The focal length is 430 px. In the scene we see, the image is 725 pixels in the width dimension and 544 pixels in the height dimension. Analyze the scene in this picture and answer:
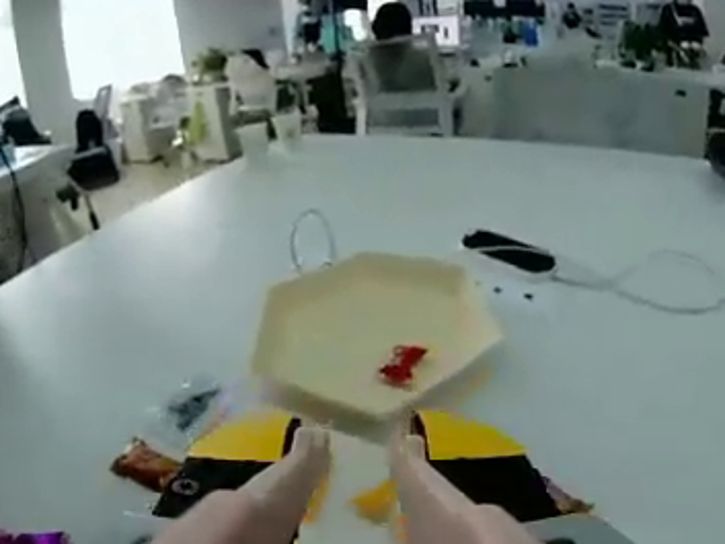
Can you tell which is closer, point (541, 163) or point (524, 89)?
point (541, 163)

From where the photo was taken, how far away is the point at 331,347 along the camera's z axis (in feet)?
1.257

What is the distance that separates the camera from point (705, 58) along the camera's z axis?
247.3cm

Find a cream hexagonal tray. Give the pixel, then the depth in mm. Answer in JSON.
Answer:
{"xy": [309, 321], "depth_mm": 417}

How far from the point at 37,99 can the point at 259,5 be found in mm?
3701

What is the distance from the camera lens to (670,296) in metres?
0.375

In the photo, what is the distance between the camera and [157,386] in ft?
1.162

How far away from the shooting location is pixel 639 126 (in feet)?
2.735

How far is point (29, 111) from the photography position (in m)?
3.428

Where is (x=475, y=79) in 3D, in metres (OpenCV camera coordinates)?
(0.661, -1.099, 2.272)

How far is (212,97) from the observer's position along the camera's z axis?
3.530 meters

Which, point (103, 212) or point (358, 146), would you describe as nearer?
point (358, 146)

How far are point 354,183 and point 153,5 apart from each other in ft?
17.910

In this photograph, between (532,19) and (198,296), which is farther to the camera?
(532,19)

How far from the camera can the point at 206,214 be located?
2.305ft

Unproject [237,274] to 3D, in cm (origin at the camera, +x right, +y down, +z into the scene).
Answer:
(-15.3, 0.5, 52.0)

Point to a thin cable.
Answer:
(658, 290)

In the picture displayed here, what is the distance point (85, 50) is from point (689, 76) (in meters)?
5.782

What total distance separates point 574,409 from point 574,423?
0.015 m
